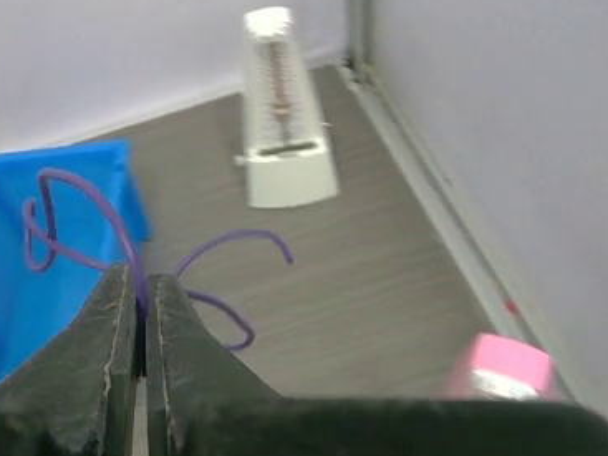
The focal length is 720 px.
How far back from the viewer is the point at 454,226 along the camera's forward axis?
2.404 feet

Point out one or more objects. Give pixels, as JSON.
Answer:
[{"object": "purple cable", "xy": [113, 218]}]

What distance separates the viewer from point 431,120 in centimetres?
77.9

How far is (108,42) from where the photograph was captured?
784 millimetres

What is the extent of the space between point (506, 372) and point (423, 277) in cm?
27.3

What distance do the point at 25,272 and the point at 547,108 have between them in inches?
20.18

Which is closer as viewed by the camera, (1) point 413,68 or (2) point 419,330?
(2) point 419,330

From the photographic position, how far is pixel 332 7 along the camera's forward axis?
0.861 metres

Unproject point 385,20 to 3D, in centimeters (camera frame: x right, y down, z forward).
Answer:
(8.5, -23.0, 82.2)

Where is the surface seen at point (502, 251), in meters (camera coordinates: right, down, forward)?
(0.176, 0.021, 0.709)

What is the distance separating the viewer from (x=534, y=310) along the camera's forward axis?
2.198 feet

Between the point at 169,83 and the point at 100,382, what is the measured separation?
810mm

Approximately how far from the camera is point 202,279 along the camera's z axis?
71.2 centimetres

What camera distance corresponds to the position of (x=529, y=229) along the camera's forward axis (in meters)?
0.648

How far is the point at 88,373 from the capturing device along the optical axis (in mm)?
86

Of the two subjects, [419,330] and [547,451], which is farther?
[419,330]

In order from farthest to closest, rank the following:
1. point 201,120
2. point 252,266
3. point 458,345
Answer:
point 201,120 → point 252,266 → point 458,345
